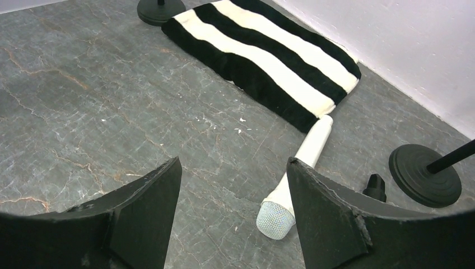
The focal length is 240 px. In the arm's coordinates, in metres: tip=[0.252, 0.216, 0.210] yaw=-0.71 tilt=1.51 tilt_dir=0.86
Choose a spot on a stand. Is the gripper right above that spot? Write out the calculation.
Stand: pixel (424, 174)
Where the gripper would land: (213, 238)
Gap right in the picture ≈ 0.333 m
Gap up in the picture ≈ 0.103 m
Picture right, in the arm's axes = (cos(yaw), sin(yaw)) = (cos(-0.71), sin(-0.71)) = (0.758, -0.652)
Picture up, in the arm's axes = (-sin(yaw), cos(yaw)) = (0.652, 0.758)
Move = gap right × picture right + gap up × picture up = 0.333 × (0.758, -0.652) + 0.103 × (0.652, 0.758) = (0.320, -0.139) m
Goal = tip + move = (0.252, 0.216) + (0.320, -0.139) = (0.572, 0.077) m
Distance to move = √(0.320² + (-0.139)²) = 0.349 m
Lined up (within 0.02 m)? 0.349 ≥ 0.02, so no
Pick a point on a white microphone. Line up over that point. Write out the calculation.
White microphone: pixel (276, 216)
Where the gripper would land: (213, 238)
Gap right in the picture ≈ 0.072 m
Gap up in the picture ≈ 0.019 m
Picture right, in the arm's axes = (cos(yaw), sin(yaw)) = (cos(-0.71), sin(-0.71)) = (0.758, -0.652)
Picture up, in the arm's axes = (-sin(yaw), cos(yaw)) = (0.652, 0.758)
Move = gap right × picture right + gap up × picture up = 0.072 × (0.758, -0.652) + 0.019 × (0.652, 0.758) = (0.067, -0.033) m
Goal = tip + move = (0.252, 0.216) + (0.067, -0.033) = (0.319, 0.183) m
Distance to move = √(0.067² + (-0.033)²) = 0.075 m
Lined up before moving (within 0.02 m)? 0.075 ≥ 0.02, so no
